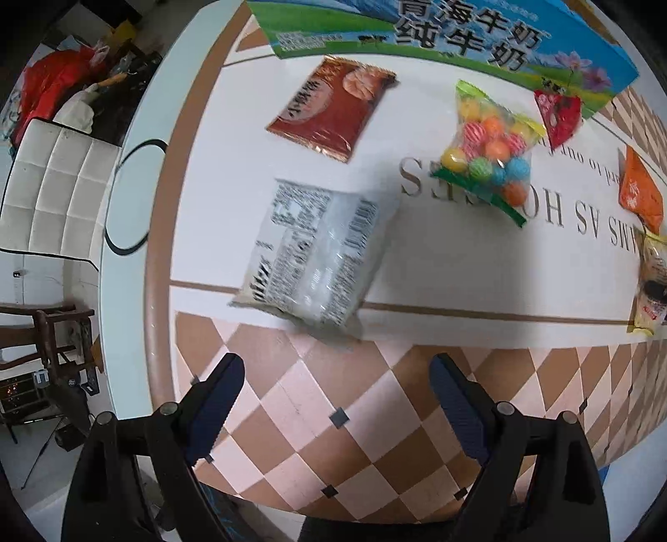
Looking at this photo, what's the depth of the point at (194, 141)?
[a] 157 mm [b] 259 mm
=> a
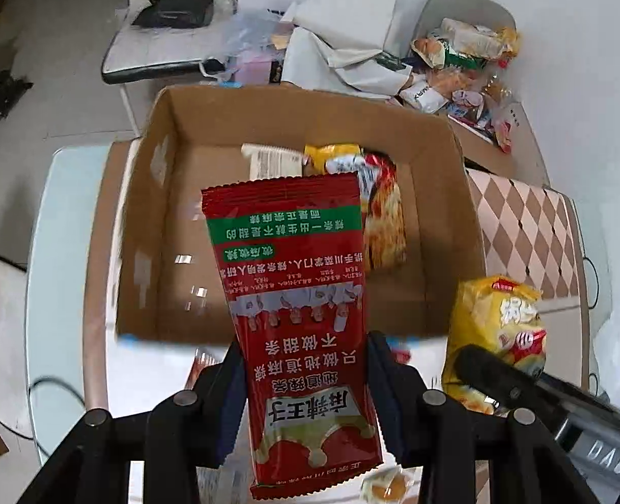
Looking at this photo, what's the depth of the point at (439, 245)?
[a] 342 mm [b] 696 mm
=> a
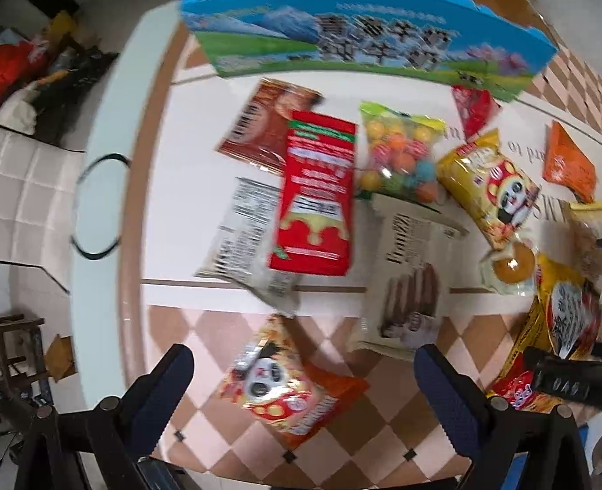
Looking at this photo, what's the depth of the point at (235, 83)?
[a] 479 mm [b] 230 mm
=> b
